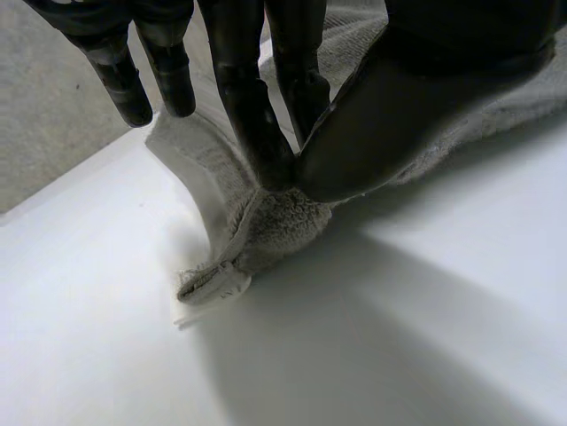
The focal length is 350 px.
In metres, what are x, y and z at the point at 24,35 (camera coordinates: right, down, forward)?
(-0.385, -0.268, 0.512)

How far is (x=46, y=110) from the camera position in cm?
55.2

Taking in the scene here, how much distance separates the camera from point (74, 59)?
551 mm

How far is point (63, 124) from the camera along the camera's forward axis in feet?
1.870

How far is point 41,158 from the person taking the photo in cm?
56.9

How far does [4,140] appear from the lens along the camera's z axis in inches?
21.15

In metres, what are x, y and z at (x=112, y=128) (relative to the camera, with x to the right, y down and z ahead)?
(-0.303, -0.154, 0.608)

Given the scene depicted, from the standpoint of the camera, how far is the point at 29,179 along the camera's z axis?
0.569m

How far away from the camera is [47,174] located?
58.0cm

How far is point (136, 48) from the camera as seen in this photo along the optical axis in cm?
58.8

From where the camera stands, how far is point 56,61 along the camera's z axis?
1.771ft
